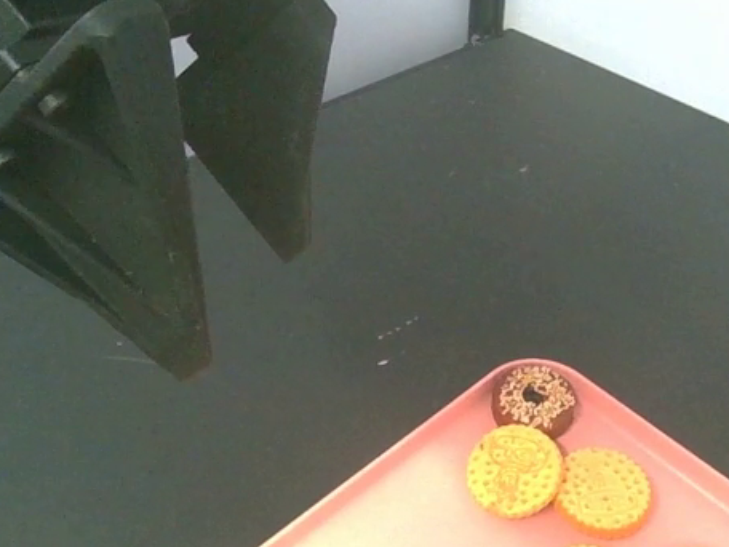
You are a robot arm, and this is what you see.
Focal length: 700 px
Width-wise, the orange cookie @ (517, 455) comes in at 47 mm.
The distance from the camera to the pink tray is 343 mm.
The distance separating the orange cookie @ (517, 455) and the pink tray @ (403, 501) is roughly 61 mm.
